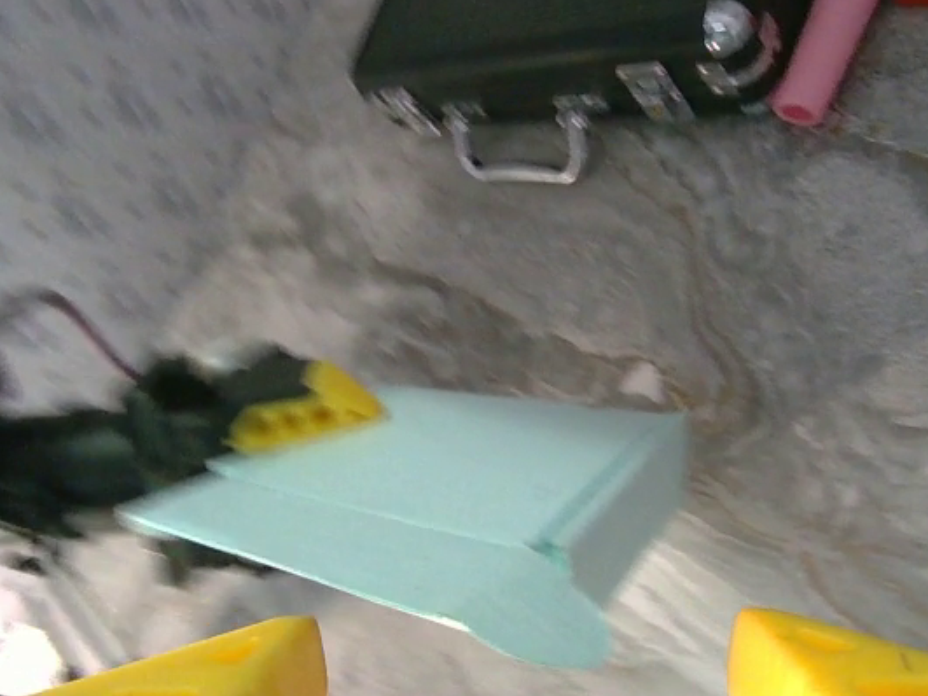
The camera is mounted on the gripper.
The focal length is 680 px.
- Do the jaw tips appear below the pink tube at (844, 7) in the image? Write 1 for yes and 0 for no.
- 1
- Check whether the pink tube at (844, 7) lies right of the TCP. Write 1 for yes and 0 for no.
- 1
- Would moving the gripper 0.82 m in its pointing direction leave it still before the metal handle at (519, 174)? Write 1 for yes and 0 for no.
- 0
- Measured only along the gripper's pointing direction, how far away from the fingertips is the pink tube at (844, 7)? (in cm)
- roughly 26.7 cm
